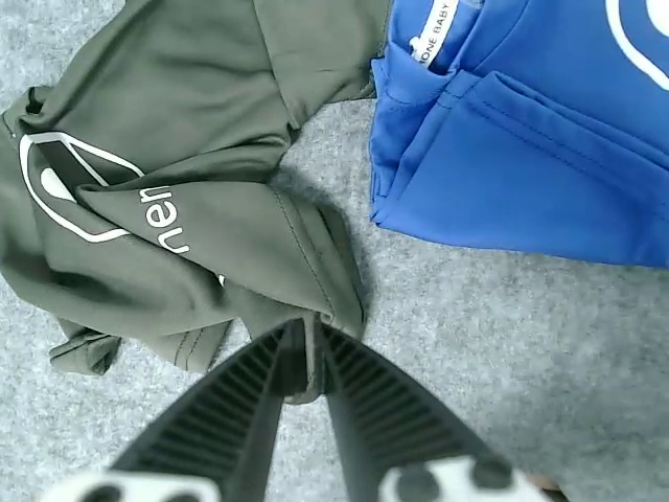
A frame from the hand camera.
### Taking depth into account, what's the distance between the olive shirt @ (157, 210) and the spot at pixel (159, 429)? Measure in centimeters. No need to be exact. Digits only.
11

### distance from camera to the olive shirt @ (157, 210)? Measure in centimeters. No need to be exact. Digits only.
19

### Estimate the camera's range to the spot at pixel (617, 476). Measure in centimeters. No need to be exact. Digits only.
22

